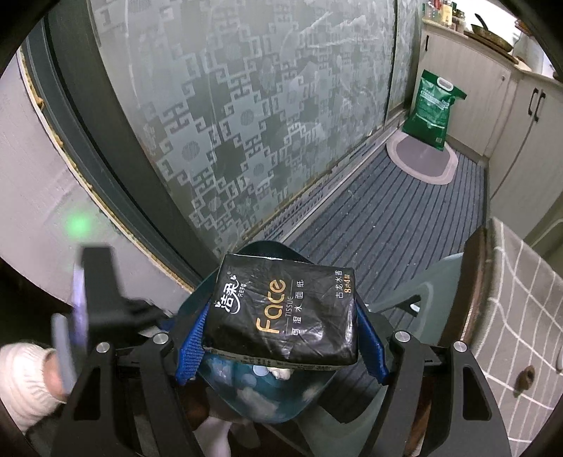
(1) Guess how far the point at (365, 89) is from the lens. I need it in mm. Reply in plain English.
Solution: Along the camera's viewing axis, the point at (365, 89) is 527 millimeters out.
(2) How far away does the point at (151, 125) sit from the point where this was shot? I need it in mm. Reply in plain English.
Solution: From the viewpoint of this photo, the point at (151, 125) is 206 millimeters away.
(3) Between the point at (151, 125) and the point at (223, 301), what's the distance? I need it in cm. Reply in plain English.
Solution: In the real scene, the point at (151, 125) and the point at (223, 301) are separated by 24.0 centimeters, point to point.
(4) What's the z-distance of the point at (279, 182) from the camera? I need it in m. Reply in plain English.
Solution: The estimated depth of the point at (279, 182) from the camera is 0.491 meters.
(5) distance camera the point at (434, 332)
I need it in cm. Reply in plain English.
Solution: Relative to the camera, the point at (434, 332) sits at a depth of 12.7 centimeters.
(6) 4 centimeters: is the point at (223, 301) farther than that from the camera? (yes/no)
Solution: Yes
